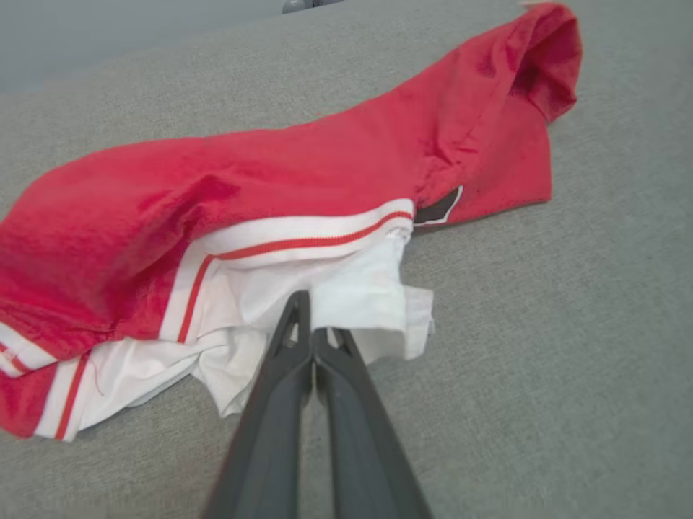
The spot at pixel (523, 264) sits 202 millimetres from the camera.
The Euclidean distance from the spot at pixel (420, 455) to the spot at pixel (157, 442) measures 117 millimetres.
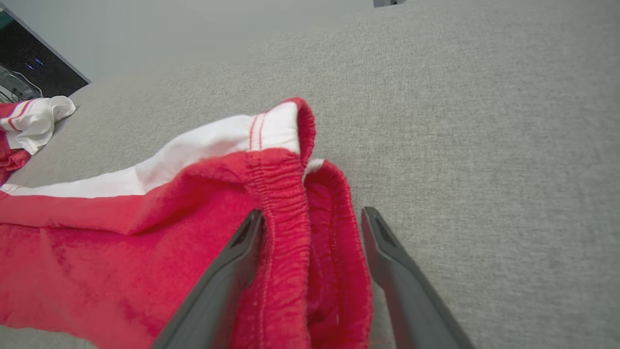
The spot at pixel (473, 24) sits 185 millimetres from the camera.
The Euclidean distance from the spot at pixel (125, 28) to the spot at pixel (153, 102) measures 530 millimetres.
